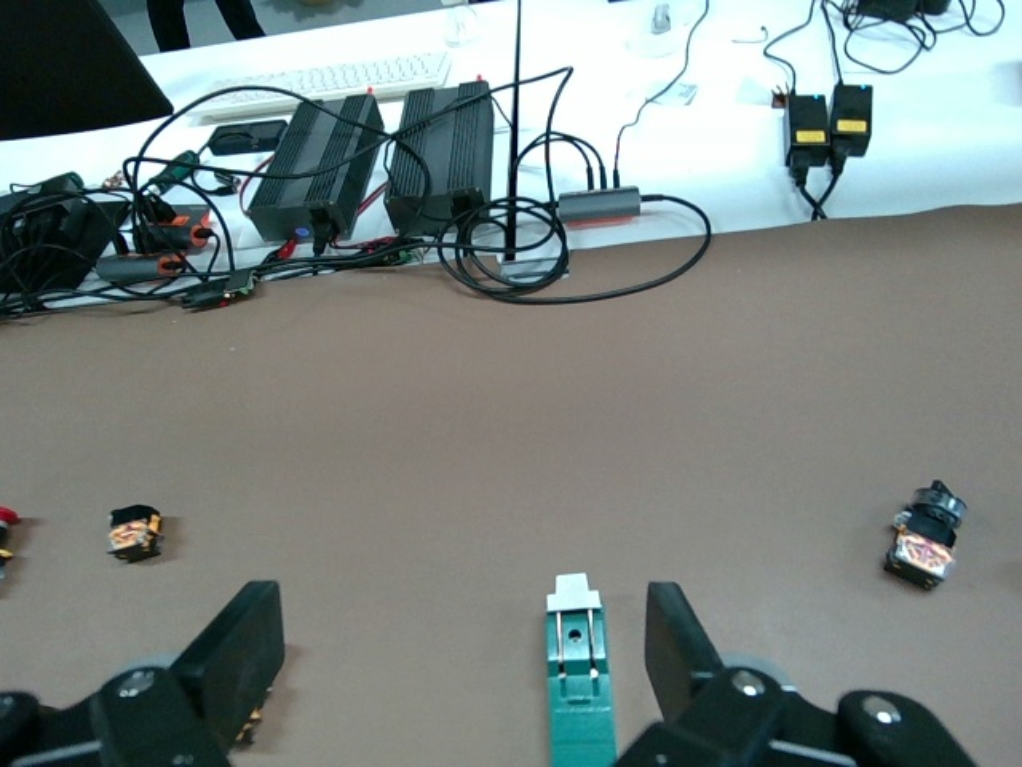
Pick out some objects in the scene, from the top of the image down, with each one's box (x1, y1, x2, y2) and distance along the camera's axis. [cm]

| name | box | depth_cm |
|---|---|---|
| black monitor | [0, 0, 174, 141] | 69.1 |
| white keyboard | [190, 51, 450, 120] | 98.0 |
| small black electrical component | [830, 85, 873, 158] | 74.5 |
| small black electrical component | [786, 93, 830, 171] | 74.5 |
| small black electrical component | [182, 268, 256, 310] | 73.6 |
| small black electrical component | [885, 479, 968, 590] | 43.4 |
| small black electrical component | [109, 505, 163, 562] | 54.9 |
| teal plastic clamp | [546, 574, 618, 767] | 40.7 |

